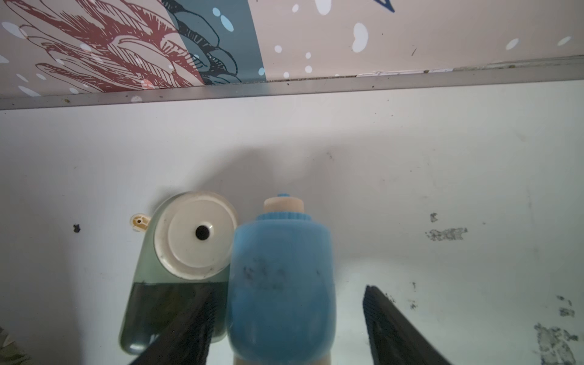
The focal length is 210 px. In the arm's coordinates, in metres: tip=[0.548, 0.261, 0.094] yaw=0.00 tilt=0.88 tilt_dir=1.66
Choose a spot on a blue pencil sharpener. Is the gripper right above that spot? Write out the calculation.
Blue pencil sharpener: pixel (281, 284)
Spot straight below the gripper: (291, 297)
Offset right in the image ≈ -0.004 m
Offset up in the image ≈ 0.005 m
Image right, in the arm's axes = (cos(yaw), sin(yaw)) = (cos(0.00), sin(0.00)) = (1.000, 0.000)
Image up, in the arm's axes = (-sin(yaw), cos(yaw)) = (0.000, 1.000)
Move = offset right × image right + offset up × image up = -0.004 × (1.000, 0.000) + 0.005 × (0.000, 1.000) = (-0.004, 0.005) m
New position = tip + move = (0.548, 0.261) + (-0.004, 0.005) = (0.544, 0.266) m
Distance to move = √((-0.004)² + 0.005²) = 0.006 m
Lined up (within 0.02 m)? 0.006 < 0.02, so yes
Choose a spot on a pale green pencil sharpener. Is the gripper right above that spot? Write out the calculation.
Pale green pencil sharpener: pixel (147, 268)
Spot straight below the gripper: (291, 297)
Offset right in the image ≈ -0.080 m
Offset up in the image ≈ 0.011 m
Image right, in the arm's axes = (cos(yaw), sin(yaw)) = (cos(0.00), sin(0.00)) = (1.000, 0.000)
Image up, in the arm's axes = (-sin(yaw), cos(yaw)) = (0.000, 1.000)
Move = offset right × image right + offset up × image up = -0.080 × (1.000, 0.000) + 0.011 × (0.000, 1.000) = (-0.080, 0.011) m
New position = tip + move = (0.548, 0.261) + (-0.080, 0.011) = (0.468, 0.272) m
Distance to move = √((-0.080)² + 0.011²) = 0.081 m
Lined up (within 0.02 m)? 0.081 ≥ 0.02, so no
